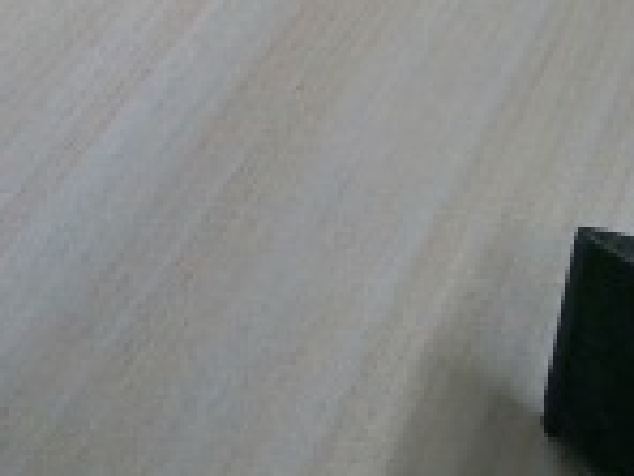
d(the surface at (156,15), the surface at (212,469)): 63 millimetres.
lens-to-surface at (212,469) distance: 102 millimetres.
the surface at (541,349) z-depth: 117 millimetres.
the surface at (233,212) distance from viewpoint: 117 millimetres.
